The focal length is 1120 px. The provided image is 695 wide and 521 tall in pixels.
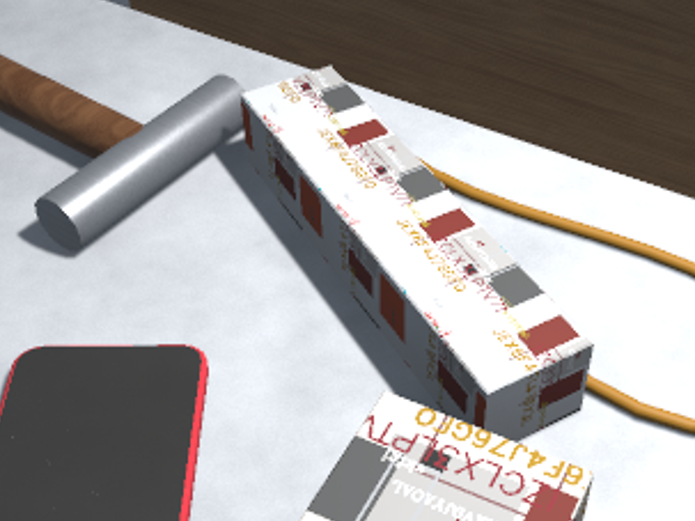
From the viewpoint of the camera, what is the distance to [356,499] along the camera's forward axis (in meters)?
0.36

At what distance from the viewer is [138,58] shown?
591mm

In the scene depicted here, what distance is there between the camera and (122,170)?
1.598 ft

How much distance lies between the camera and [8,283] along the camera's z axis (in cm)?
47.4

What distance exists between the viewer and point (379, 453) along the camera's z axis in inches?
14.60

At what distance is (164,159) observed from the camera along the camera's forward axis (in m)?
0.50

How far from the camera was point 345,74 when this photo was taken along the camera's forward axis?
221.7 cm

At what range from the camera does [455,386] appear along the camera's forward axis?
0.40 m
